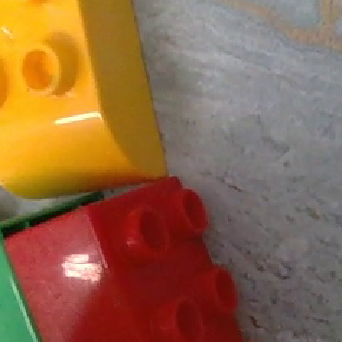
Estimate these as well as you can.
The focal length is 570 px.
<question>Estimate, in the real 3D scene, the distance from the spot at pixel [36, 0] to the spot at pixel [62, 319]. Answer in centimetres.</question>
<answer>Just about 5.4 centimetres.</answer>
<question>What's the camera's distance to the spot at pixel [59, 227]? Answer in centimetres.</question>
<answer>Its depth is about 9.2 centimetres.</answer>
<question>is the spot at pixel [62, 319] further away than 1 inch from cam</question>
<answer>yes</answer>
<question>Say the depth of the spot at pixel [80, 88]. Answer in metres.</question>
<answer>Approximately 0.101 metres.</answer>
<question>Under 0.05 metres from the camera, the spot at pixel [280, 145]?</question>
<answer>no</answer>
